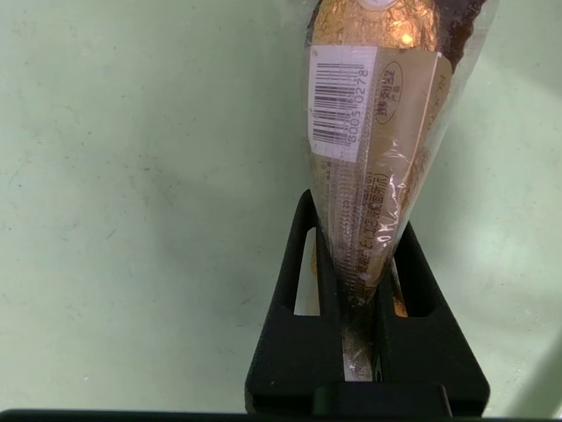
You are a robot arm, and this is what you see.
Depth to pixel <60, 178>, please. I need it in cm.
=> 12.9 cm, roughly.
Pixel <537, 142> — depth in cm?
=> It's about 11.8 cm away.
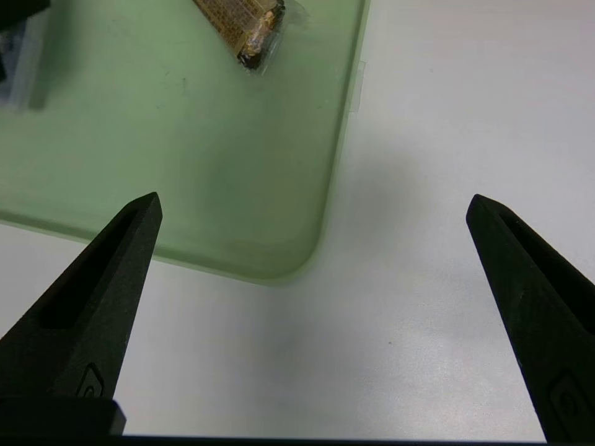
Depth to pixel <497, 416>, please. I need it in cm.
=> 22.1 cm, roughly.
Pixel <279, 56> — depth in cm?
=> It's about 24.8 cm away.
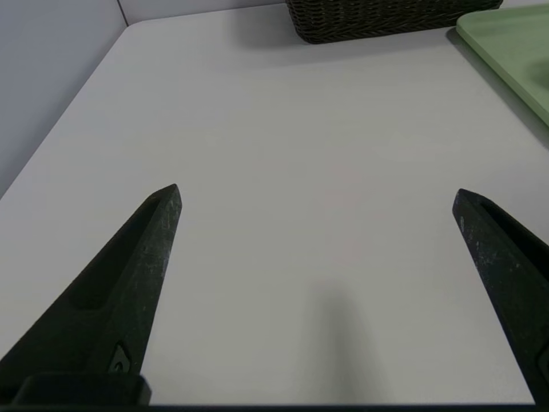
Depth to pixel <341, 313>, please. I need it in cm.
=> 18.7 cm, roughly.
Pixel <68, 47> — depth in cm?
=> It's about 42.4 cm away.
